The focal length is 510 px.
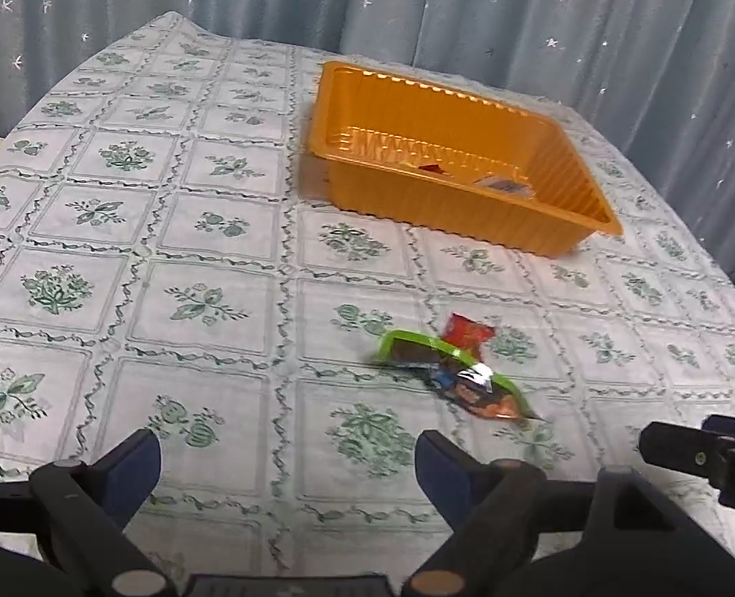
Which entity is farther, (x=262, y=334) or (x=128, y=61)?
(x=128, y=61)

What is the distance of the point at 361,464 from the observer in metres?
0.254

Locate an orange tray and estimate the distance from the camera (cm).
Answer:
(561,156), 50.1 cm

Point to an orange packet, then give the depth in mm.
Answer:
[483, 394], 288 mm

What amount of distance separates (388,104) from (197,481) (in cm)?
43.5

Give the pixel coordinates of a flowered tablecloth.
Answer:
(82,265)

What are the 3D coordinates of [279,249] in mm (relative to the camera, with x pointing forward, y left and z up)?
(365, 64, 36)

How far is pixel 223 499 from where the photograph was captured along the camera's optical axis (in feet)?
0.720

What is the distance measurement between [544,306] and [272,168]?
0.263 metres

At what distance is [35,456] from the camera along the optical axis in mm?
201

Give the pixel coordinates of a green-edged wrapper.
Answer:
[414, 350]

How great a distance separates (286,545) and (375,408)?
96mm

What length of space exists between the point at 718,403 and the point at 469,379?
0.269 m

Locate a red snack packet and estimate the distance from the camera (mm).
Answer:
(466, 331), 325 mm

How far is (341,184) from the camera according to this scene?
0.395 meters

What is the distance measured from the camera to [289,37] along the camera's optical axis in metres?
0.827

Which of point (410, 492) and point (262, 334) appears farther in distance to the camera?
point (262, 334)

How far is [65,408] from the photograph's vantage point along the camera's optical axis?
22.7 centimetres

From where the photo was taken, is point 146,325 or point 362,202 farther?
point 362,202

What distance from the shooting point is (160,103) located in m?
0.487

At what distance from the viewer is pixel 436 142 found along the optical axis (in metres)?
0.549

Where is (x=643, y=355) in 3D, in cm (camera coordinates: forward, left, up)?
(38.5, -23.6, -4.5)
